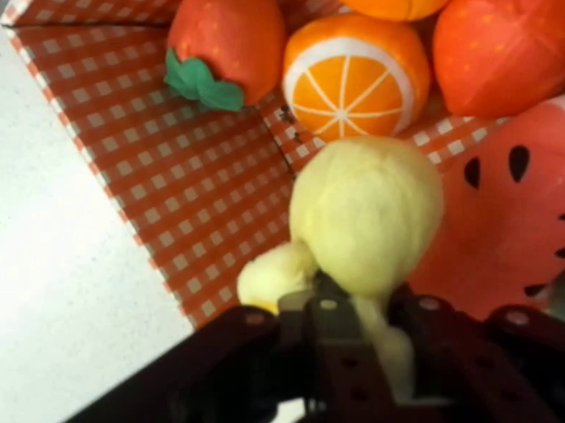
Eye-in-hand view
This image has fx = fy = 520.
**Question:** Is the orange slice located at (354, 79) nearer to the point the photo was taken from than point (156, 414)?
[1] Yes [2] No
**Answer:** [2] No

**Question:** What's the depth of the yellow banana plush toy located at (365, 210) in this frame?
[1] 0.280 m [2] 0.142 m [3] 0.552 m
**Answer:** [2] 0.142 m

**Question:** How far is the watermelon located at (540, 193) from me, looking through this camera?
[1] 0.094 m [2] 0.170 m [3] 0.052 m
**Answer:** [2] 0.170 m

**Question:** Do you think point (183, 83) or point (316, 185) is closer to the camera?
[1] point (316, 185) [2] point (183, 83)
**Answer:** [1] point (316, 185)

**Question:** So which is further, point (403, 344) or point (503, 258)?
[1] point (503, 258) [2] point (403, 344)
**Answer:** [1] point (503, 258)

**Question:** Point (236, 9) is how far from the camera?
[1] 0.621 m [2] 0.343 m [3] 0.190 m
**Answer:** [3] 0.190 m

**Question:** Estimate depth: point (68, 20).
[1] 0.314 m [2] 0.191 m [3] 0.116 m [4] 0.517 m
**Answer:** [2] 0.191 m

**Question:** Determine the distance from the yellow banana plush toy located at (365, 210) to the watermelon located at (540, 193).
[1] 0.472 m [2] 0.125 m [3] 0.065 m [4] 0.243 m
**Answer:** [3] 0.065 m

